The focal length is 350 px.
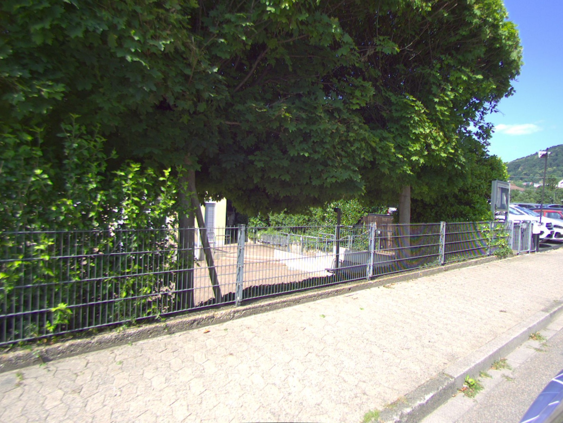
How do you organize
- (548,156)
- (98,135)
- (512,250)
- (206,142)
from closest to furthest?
(98,135) < (206,142) < (512,250) < (548,156)

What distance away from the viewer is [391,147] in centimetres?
605

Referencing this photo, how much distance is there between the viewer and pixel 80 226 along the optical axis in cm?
341

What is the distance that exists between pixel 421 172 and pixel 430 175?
7.7 inches

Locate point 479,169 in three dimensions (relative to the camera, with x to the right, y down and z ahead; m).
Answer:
(4.88, -1.00, 8.56)

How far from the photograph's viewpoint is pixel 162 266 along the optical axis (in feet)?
51.3

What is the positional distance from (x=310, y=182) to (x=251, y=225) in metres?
18.6

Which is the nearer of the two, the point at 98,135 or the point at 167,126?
the point at 98,135

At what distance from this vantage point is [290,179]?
15.9ft

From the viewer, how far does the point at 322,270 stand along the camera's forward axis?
51.1ft

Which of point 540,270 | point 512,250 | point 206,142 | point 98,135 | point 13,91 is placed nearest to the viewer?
point 13,91

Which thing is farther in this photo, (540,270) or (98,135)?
(540,270)

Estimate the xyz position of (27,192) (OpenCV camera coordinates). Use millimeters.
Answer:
(-1981, -138, 2732)

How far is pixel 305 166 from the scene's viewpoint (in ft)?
16.1

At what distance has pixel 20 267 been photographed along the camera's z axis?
8.85 feet

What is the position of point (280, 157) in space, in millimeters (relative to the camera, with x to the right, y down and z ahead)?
(-8, -742, 5000)

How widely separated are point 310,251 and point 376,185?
1184 centimetres

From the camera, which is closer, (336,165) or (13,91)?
(13,91)

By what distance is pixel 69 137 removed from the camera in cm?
298

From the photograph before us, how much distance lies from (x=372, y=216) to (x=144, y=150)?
13983mm

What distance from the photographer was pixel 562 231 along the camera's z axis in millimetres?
13847

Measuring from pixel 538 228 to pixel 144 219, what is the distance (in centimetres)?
1227

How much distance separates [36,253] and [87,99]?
1428 millimetres
